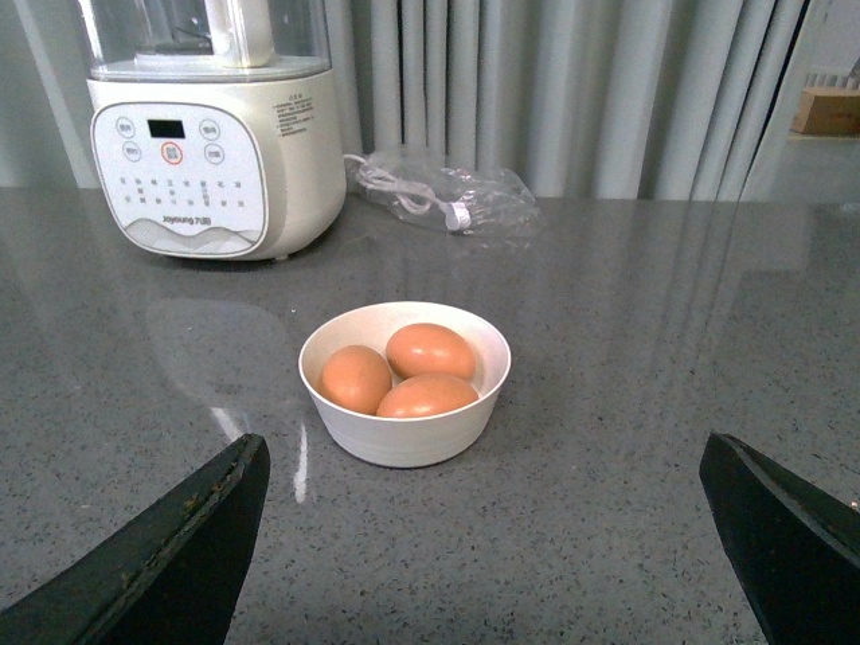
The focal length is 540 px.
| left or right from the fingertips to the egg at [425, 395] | left |
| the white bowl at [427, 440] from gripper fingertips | 17.1 cm |
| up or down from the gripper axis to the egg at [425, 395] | down |
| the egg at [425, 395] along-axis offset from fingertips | 14.6 cm |
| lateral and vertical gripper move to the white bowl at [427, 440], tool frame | 1.0 cm left, then 11.2 cm down |
